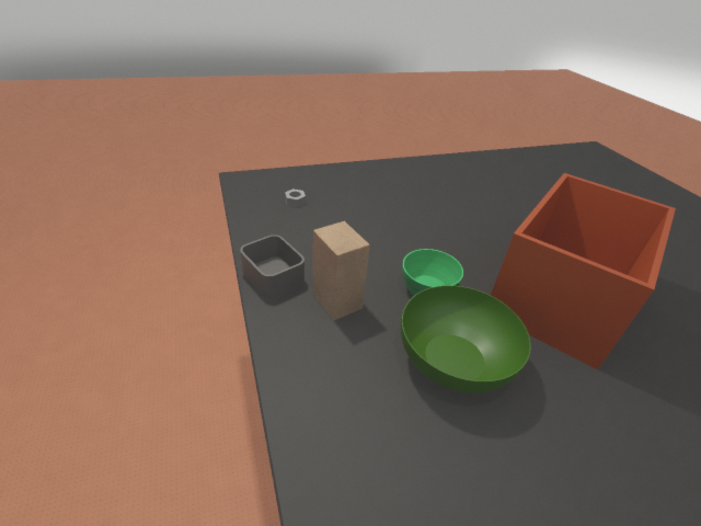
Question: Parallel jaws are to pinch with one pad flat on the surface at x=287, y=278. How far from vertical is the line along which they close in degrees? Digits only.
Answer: 90

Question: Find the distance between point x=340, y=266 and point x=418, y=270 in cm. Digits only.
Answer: 19

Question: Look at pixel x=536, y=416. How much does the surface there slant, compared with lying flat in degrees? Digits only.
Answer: 0

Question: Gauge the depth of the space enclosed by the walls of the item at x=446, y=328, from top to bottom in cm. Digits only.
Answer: 6

